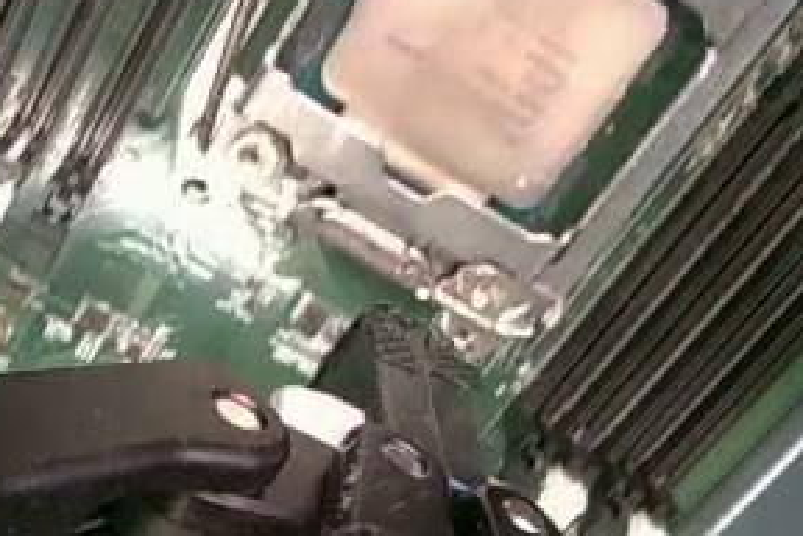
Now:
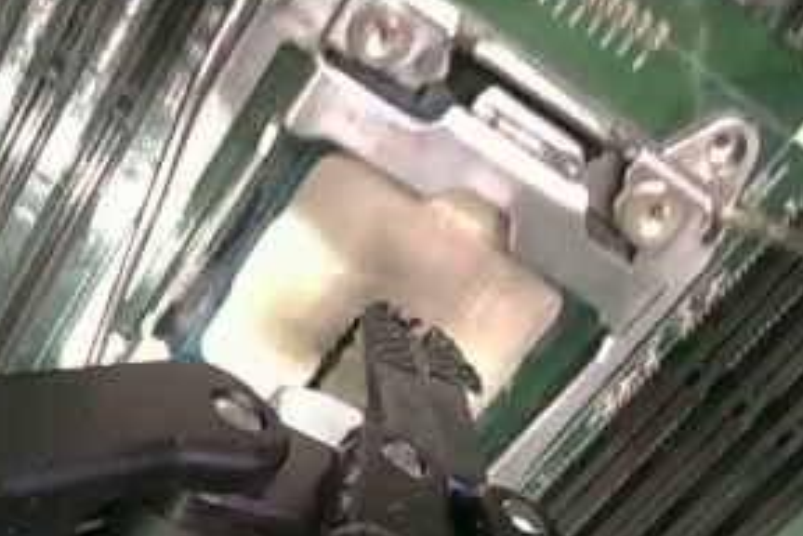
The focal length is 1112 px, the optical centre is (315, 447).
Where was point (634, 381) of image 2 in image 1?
[732, 121]
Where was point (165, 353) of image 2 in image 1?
[284, 88]
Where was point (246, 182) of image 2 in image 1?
out of view
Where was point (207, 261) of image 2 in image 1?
out of view
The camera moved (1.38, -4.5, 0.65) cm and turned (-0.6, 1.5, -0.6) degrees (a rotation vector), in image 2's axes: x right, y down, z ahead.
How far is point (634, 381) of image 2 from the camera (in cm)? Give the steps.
In image 1: (732, 121)
Lens distortion: small
Without the rotation = (732, 121) rotated by (0.6, -1.5, 0.6) degrees = (704, 116)
Disparity in y = 116 - 381 = -265 px
Pixels from centre = 116 - 447 = -331 px
Depth = (focal length · move down - pixels from centre · move ahead) / disparity = (1112 · (-4.5) - (-331) · 0.65) / (-265) = (-5004 - (-215.15)) / (-265) = -4788.85 / (-265) = 18.1 cm
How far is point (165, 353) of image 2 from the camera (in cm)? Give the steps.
In image 1: (284, 88)
Lens distortion: small
Without the rotation = (284, 88) rotated by (0.6, -1.5, 0.6) degrees = (259, 74)
Disparity in y = 74 - 353 = -279 px
Pixels from centre = 74 - 447 = -373 px
Depth = (focal length · move down - pixels from centre · move ahead) / disparity = (1112 · (-4.5) - (-373) · 0.65) / (-279) = (-5004 - (-242.45)) / (-279) = -4761.55 / (-279) = 17.1 cm
